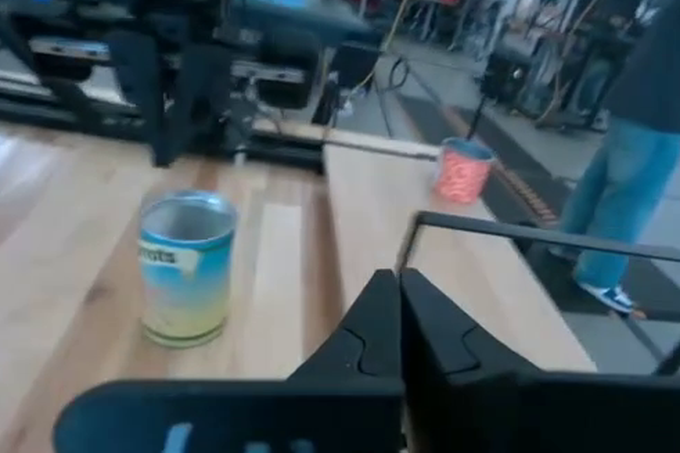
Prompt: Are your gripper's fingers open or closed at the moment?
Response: Closed

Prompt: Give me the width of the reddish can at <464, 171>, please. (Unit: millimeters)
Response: 59

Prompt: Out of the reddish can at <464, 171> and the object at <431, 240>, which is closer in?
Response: object at <431, 240>

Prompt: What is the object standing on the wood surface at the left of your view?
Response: An open tin can

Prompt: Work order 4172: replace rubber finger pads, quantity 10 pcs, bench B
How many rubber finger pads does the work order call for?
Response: 10 pcs

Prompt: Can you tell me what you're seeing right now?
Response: I see two open cans on wooden tabletops in front of my black gripper, with robotic equipment behind them and a person in jeans standing at the right.

